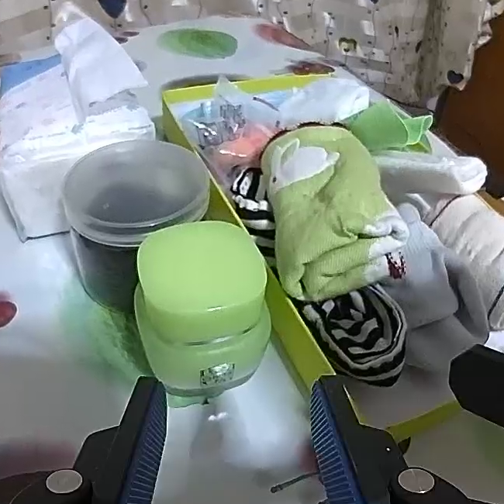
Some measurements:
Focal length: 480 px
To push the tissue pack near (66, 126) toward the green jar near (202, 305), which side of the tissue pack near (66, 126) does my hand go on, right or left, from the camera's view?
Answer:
Left.
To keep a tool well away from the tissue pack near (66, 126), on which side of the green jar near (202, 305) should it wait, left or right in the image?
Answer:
Right.
